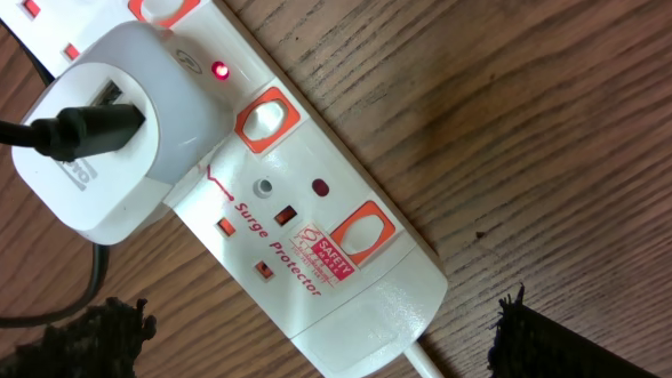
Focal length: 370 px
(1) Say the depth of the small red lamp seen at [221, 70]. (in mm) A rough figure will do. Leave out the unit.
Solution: 129
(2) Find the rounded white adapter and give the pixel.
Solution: [174, 96]
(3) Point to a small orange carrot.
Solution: not in frame
